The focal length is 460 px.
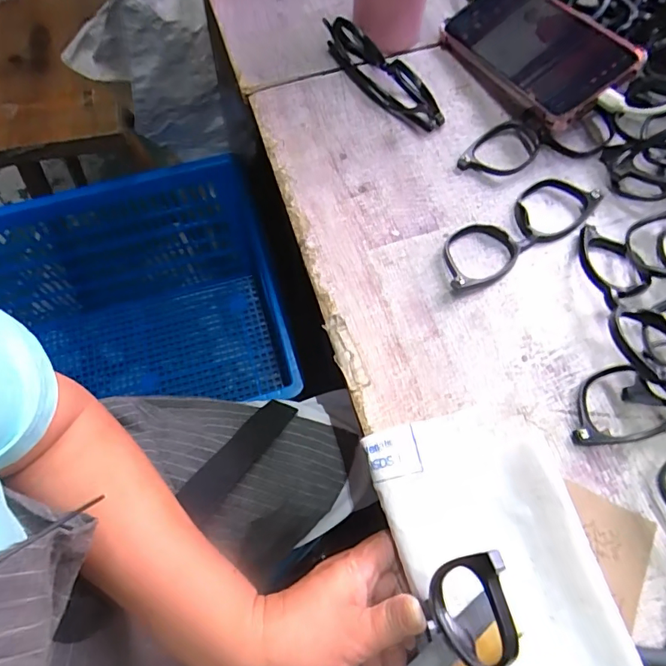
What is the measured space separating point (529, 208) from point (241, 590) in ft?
1.103

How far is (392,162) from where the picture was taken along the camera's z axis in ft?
1.279

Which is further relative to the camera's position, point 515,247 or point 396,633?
point 515,247

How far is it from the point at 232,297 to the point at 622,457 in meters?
0.974

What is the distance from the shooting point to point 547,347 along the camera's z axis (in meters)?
0.327

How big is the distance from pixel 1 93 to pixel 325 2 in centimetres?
62.4

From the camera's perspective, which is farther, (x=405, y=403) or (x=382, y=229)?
(x=382, y=229)

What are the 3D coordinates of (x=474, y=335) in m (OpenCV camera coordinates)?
(0.100, 0.002, 0.332)

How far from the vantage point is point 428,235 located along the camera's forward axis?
363 mm

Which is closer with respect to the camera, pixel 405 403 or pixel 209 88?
pixel 405 403

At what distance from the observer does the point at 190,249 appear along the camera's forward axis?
1.013 m

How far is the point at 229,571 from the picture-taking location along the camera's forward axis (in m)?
0.278

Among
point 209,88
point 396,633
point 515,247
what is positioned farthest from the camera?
point 209,88

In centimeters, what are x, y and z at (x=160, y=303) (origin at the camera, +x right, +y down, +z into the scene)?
(-42.6, -7.3, 114.3)

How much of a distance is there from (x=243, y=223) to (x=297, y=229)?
2.059ft

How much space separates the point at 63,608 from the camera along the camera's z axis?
0.243m

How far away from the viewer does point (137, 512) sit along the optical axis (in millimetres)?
280

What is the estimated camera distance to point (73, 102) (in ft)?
2.402

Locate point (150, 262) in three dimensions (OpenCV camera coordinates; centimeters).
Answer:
(-40.6, -15.7, 102.5)

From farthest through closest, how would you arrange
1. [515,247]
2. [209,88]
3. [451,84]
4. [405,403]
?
[209,88] > [451,84] > [515,247] > [405,403]

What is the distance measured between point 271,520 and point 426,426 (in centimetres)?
20.2

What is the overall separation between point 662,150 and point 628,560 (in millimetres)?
311

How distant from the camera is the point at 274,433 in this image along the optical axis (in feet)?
1.452
